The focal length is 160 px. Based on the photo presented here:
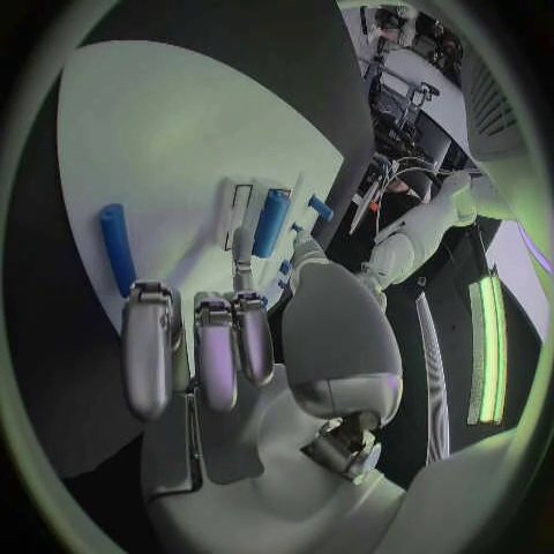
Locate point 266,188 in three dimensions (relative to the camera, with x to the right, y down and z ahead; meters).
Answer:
(-0.006, -0.063, 0.131)

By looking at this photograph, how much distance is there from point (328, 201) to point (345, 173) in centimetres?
8.4

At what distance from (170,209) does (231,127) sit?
63 mm

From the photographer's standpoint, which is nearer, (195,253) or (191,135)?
(191,135)

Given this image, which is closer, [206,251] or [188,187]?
[188,187]

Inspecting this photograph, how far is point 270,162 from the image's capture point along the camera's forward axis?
138 millimetres

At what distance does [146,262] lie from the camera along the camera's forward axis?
0.093 m

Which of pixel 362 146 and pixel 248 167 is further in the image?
pixel 362 146

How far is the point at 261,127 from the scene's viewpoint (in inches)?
4.20

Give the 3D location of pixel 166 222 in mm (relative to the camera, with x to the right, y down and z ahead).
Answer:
(-75, -31, 93)

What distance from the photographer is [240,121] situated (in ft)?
0.300

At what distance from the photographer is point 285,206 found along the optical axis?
0.146 metres

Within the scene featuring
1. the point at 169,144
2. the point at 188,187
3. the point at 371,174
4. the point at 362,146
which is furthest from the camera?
the point at 371,174

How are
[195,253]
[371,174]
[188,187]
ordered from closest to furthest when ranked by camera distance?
1. [188,187]
2. [195,253]
3. [371,174]

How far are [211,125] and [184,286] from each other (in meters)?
0.117

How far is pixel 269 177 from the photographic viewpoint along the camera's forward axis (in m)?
0.149

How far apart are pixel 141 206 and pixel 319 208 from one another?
23.2cm

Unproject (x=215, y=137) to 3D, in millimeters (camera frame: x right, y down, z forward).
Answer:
(-39, -75, 86)

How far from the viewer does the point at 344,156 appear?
0.888ft

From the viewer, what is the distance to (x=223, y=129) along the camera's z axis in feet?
0.284

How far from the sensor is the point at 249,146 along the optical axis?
11.0cm

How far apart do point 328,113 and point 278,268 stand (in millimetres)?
236

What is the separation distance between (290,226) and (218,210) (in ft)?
0.464
